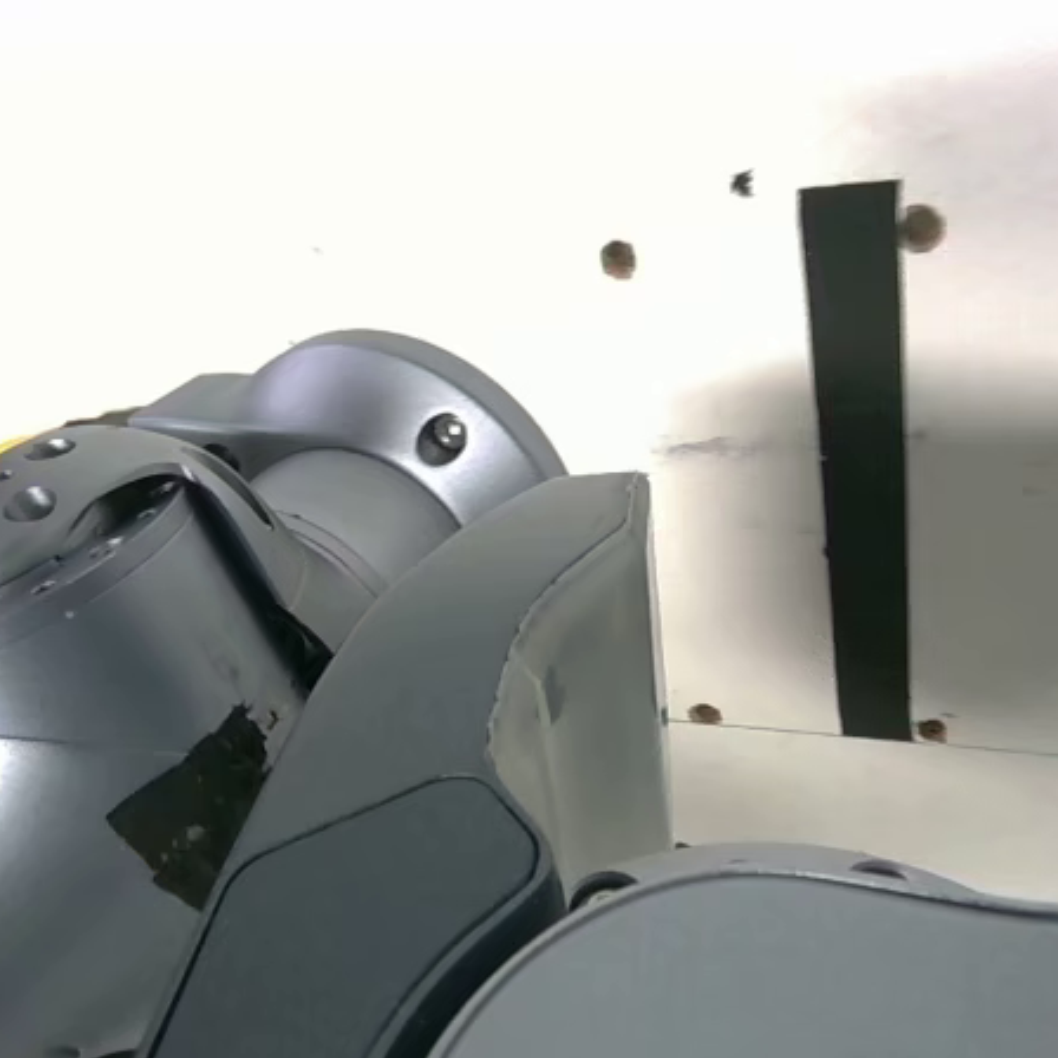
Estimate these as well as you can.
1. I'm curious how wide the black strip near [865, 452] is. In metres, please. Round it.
0.02
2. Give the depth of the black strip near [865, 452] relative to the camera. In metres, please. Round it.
0.21
